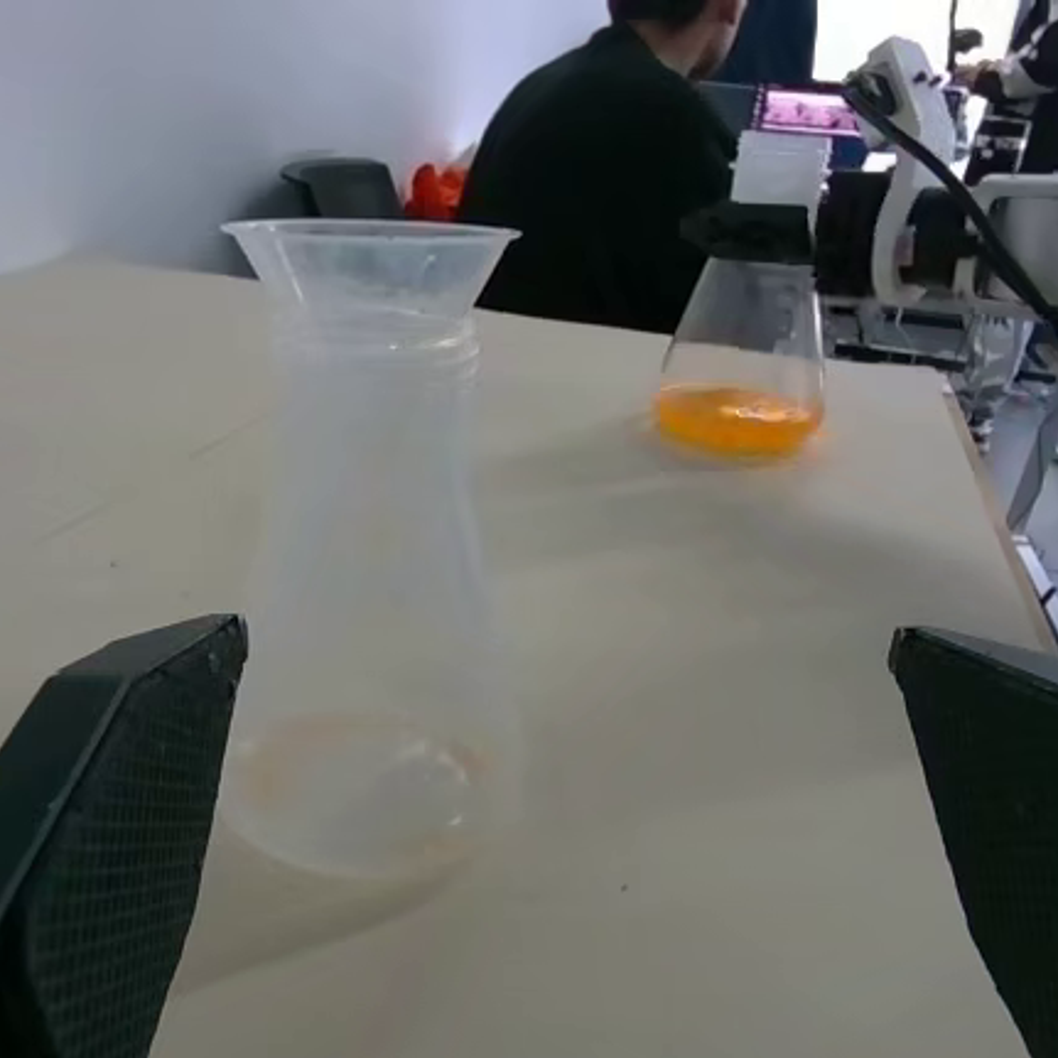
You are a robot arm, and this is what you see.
Operator: The liquid at pixel (718, 418) — how wide is it in reality (millimetres)? Roughly is fine.
Robot: 38 millimetres.
Operator: Work out how long the liquid at pixel (718, 418) is. Give it in millimetres. Roughly is fine.
Robot: 87 millimetres.
Operator: So how far away from us is the liquid at pixel (718, 418) in this picture (millimetres)? Roughly is fine.
Robot: 496 millimetres.
